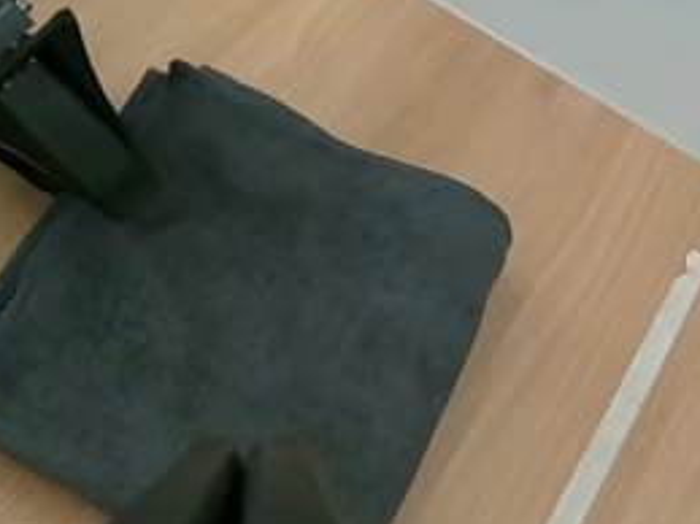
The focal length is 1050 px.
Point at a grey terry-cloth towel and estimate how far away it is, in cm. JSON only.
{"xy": [298, 284], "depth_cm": 43.0}
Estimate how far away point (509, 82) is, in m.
0.547
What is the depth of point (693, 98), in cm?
52.6
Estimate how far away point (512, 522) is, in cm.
40.4
